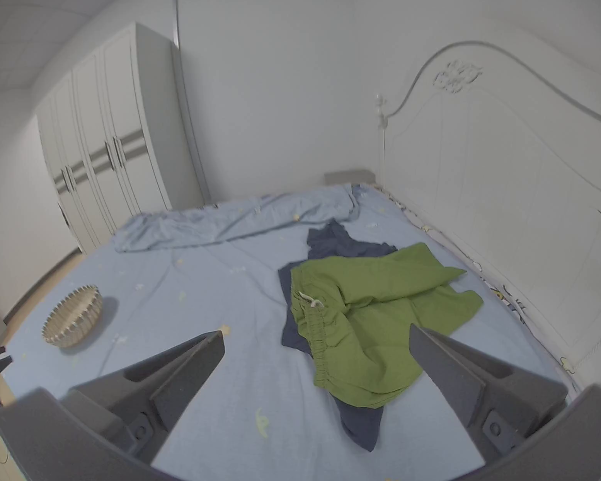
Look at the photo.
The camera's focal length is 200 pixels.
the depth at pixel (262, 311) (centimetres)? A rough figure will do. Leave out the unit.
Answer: 49
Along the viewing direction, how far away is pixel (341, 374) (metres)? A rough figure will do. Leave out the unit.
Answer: 0.27
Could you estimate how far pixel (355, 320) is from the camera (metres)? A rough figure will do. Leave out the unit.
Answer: 0.40
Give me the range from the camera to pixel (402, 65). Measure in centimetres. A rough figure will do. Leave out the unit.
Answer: 63
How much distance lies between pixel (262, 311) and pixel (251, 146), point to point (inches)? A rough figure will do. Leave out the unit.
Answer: 61
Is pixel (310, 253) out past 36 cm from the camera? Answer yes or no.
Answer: yes
